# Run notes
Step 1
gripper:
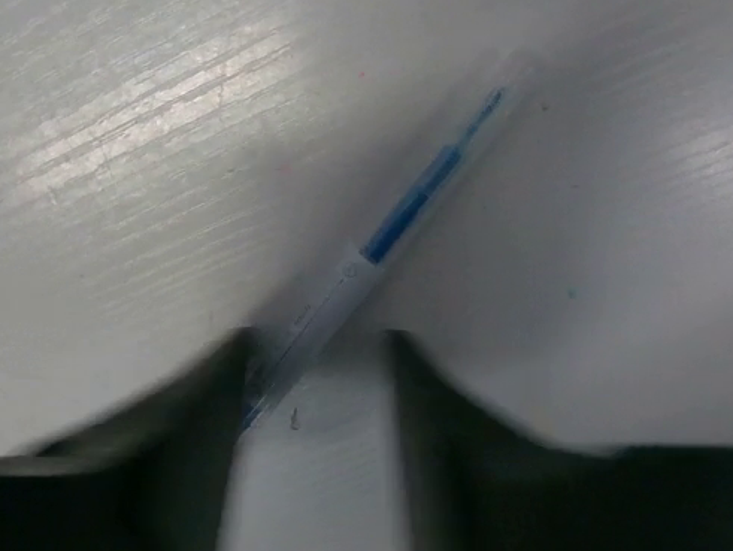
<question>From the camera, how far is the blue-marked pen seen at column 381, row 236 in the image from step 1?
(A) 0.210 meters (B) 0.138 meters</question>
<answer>(B)</answer>
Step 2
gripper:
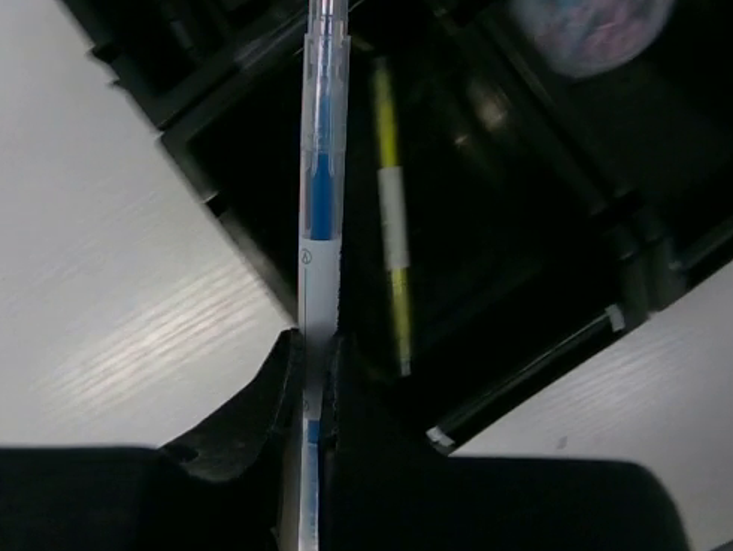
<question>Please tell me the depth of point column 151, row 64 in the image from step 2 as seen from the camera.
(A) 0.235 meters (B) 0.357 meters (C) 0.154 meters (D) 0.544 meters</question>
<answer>(A)</answer>
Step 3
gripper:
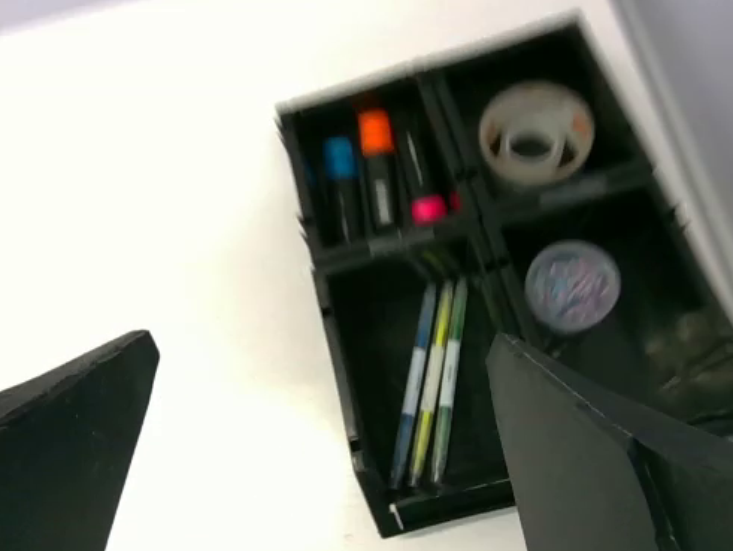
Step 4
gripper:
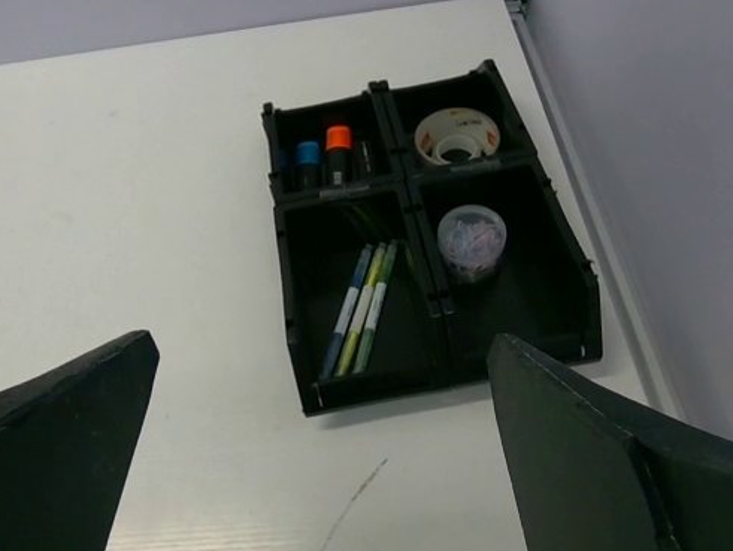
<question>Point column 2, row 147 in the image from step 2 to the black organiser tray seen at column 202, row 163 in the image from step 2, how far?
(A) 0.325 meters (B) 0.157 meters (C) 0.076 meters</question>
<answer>(B)</answer>
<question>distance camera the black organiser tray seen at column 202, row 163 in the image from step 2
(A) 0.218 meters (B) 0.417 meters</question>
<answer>(A)</answer>
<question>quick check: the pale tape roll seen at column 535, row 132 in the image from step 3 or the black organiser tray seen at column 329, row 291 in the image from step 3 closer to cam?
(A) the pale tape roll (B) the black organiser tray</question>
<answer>(B)</answer>
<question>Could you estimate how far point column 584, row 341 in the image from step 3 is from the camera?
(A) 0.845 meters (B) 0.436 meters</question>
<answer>(B)</answer>
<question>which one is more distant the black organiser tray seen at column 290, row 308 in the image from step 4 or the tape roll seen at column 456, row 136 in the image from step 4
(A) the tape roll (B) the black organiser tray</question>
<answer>(A)</answer>
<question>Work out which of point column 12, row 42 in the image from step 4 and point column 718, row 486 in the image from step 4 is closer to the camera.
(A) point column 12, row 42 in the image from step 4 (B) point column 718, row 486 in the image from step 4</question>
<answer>(B)</answer>
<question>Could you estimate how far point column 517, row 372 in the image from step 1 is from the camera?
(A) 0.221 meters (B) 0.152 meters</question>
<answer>(B)</answer>
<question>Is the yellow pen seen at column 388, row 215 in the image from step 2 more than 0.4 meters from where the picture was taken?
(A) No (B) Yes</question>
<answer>(A)</answer>
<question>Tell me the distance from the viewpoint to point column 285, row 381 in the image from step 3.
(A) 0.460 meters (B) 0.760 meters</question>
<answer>(A)</answer>
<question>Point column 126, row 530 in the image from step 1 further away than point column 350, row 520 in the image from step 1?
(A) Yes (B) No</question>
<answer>(B)</answer>
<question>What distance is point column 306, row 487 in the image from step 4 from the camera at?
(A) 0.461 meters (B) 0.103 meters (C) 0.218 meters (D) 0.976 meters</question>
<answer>(A)</answer>
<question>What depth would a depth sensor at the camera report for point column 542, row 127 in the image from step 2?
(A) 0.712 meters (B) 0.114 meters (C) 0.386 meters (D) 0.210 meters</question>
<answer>(D)</answer>
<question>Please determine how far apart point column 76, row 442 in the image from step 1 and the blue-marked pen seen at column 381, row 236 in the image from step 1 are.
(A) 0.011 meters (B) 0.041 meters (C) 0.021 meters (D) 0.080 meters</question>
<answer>(D)</answer>
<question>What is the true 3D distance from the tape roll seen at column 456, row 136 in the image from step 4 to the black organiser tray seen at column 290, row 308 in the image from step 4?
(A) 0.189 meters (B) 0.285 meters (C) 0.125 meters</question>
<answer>(B)</answer>
